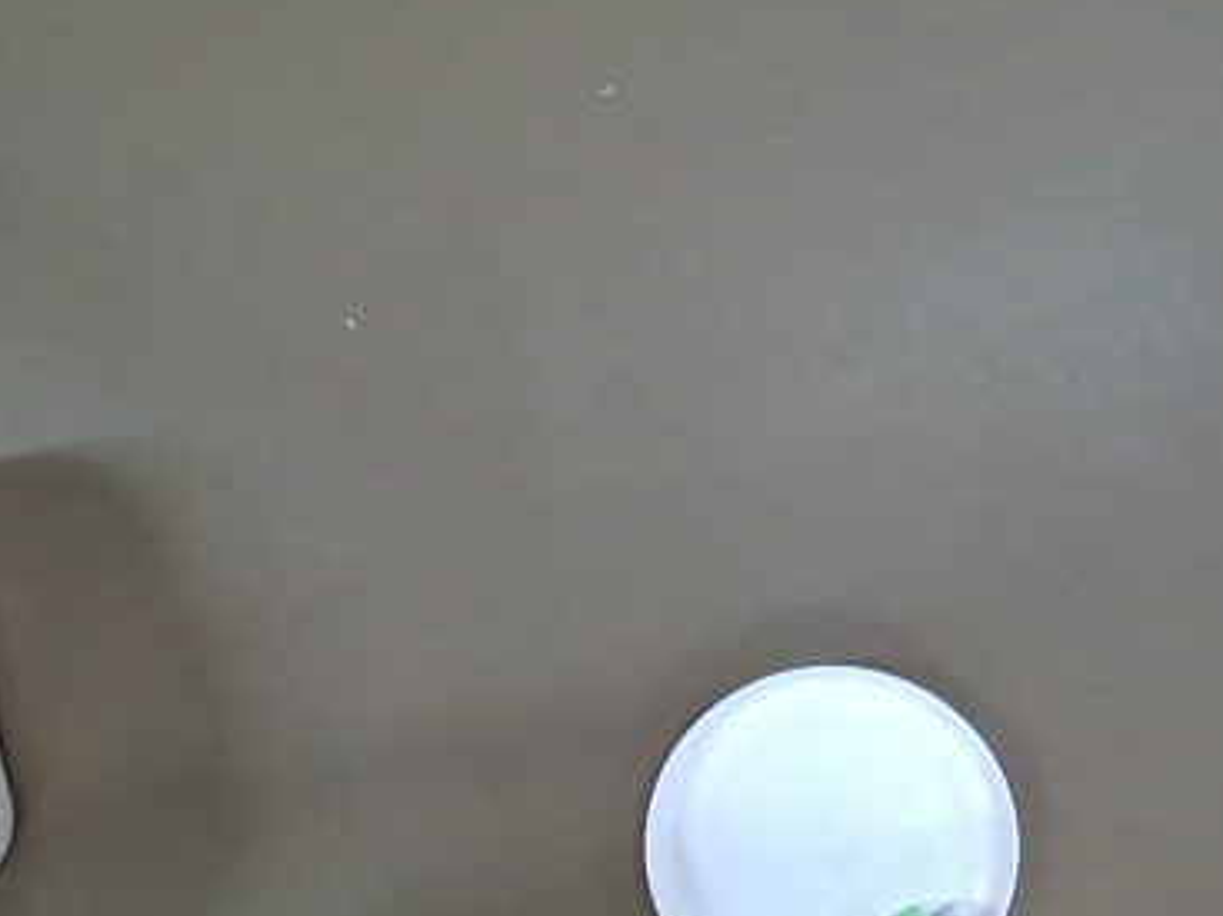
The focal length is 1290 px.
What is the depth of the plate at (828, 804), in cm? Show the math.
Actual span ≈ 18.3 cm
Opposite edges: (648, 849), (1018, 849)
Apparent span = 1018 - 648 = 370 px
Depth = focal length · actual span / apparent span = 1290 · 18.3 / 370 = 63.8 cm
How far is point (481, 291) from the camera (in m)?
0.624
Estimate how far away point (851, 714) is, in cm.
63.7
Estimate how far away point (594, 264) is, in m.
0.621
